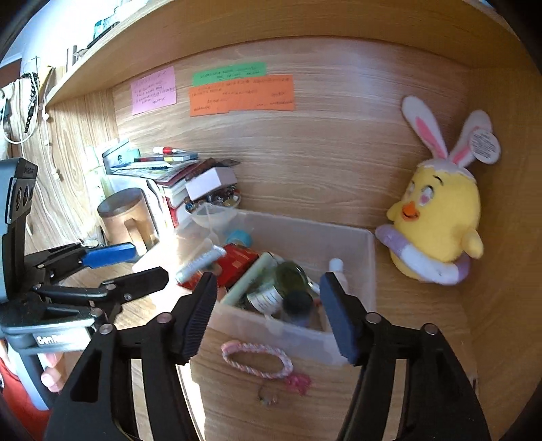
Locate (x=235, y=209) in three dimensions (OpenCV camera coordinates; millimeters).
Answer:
(-48, -23, 310)

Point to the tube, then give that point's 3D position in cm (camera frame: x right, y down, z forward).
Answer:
(200,261), at (-8.4, 4.5, 24.9)

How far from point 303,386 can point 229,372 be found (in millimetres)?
78

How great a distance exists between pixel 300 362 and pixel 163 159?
16.26 inches

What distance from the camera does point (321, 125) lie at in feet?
1.020

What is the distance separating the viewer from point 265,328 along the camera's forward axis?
0.166 meters

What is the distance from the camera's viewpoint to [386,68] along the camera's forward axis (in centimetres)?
21.8

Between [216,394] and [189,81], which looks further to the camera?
[189,81]

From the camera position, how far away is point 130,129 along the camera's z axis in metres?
0.410

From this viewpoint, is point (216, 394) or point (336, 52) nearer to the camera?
point (216, 394)

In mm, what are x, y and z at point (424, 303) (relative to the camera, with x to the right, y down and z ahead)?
(228, 112, 224)

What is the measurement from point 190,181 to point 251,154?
0.124 metres

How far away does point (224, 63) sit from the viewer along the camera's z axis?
0.285 m

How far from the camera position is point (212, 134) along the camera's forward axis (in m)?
0.373

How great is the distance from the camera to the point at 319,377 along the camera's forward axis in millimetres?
171

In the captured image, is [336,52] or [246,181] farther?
[246,181]

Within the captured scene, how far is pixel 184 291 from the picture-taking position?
19.0 cm

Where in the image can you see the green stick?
(250, 278)

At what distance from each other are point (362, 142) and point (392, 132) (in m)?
0.058
